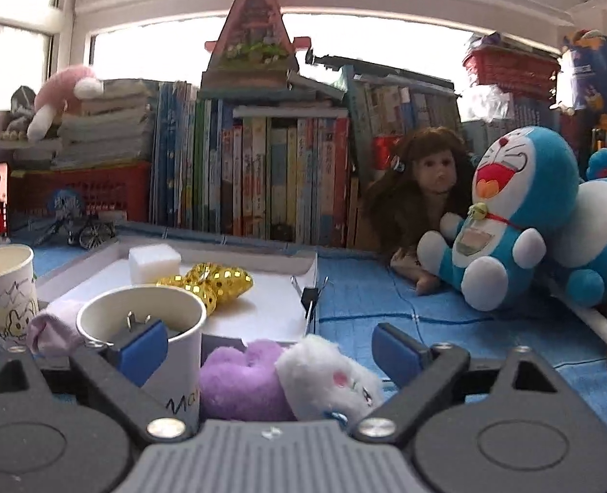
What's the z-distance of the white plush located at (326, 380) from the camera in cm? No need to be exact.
20

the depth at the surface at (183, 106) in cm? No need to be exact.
58

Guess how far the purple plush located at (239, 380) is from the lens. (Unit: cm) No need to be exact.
22

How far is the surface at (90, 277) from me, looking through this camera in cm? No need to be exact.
42

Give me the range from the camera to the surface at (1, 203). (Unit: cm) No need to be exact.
55

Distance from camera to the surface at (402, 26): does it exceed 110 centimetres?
No.

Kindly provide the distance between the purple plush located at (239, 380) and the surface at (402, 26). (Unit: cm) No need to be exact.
82

